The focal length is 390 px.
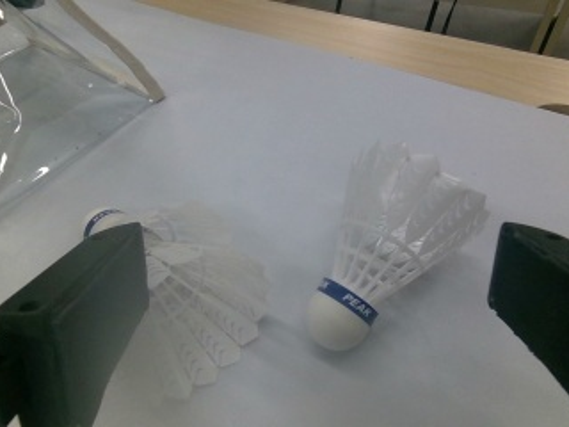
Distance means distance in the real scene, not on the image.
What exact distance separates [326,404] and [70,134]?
251 millimetres

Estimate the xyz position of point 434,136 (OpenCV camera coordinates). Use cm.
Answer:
(9.1, -4.7, 23.4)

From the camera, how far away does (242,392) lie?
0.504ft

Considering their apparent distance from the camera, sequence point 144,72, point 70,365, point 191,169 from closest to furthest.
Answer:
point 70,365 < point 191,169 < point 144,72

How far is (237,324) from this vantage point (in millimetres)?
172

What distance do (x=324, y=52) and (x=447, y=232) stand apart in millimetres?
214

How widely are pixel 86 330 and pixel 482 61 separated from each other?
34.7cm

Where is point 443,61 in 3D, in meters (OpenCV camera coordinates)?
(0.133, -0.127, 0.321)

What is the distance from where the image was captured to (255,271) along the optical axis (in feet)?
0.612

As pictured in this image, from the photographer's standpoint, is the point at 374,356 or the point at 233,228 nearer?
the point at 374,356

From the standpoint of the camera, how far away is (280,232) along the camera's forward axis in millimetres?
201

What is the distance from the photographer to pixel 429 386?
0.147 m

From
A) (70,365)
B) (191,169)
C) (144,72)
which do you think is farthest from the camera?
(144,72)

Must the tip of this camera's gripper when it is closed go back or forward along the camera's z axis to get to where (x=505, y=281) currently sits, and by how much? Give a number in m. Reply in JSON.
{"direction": "back", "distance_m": 0.021}

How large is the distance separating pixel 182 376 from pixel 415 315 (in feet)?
0.333

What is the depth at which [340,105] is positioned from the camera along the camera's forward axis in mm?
263

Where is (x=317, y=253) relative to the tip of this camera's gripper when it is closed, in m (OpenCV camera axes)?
(0.008, 0.013, 0.078)

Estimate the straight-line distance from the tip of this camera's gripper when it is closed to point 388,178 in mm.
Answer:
52

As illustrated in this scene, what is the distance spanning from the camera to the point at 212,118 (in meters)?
0.271

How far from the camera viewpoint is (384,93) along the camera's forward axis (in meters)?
0.266

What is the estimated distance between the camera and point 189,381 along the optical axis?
15.9cm

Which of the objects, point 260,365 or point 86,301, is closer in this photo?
point 86,301

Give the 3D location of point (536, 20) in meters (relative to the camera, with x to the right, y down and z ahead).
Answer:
(0.810, -0.621, 1.234)

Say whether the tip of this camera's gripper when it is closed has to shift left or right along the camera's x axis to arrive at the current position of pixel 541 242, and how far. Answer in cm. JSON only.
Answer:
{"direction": "right", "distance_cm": 4.7}

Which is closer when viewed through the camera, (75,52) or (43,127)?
(43,127)

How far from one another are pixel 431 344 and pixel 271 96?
19.6 centimetres

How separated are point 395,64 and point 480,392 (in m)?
0.265
